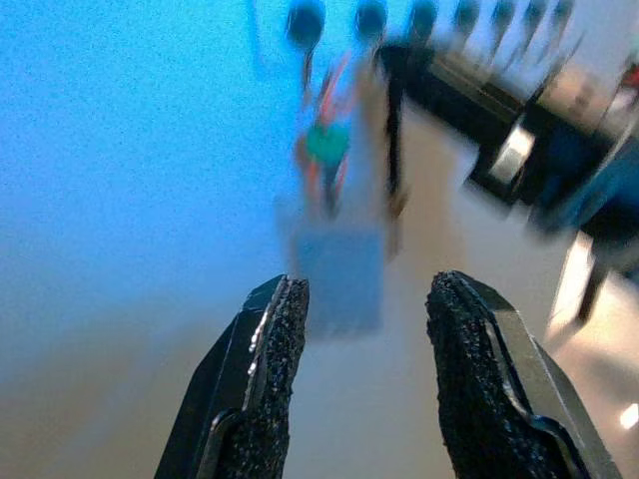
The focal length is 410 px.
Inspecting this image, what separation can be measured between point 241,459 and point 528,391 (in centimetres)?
4.8

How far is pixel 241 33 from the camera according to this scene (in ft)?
0.595

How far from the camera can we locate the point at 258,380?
0.236 ft

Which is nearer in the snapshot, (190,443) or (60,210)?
(190,443)

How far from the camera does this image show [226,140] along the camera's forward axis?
0.643ft

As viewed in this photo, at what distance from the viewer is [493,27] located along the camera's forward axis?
0.869 feet

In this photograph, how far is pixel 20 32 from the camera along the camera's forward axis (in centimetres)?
14.3

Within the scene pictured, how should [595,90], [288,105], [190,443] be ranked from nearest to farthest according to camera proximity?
1. [190,443]
2. [595,90]
3. [288,105]

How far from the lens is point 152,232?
193 mm

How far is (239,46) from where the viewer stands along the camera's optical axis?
0.183 metres

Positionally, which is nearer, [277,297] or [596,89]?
[277,297]

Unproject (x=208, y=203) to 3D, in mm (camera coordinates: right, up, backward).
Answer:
(-57, 18, -203)

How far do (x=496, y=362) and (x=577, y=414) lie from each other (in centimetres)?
1.4

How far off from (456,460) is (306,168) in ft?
0.546

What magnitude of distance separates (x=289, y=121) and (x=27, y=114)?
0.359 ft

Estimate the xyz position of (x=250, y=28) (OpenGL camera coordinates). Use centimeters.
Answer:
(-3.3, 9.5, -18.3)

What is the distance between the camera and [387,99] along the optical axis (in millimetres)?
213

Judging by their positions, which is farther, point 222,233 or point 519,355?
point 222,233

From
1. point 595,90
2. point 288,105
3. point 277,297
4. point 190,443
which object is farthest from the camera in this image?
point 288,105

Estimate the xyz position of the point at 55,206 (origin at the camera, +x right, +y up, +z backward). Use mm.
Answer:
(-111, 13, -168)

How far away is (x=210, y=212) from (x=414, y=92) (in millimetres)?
113

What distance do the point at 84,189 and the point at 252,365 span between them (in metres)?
0.139

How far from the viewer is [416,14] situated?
22.5 centimetres
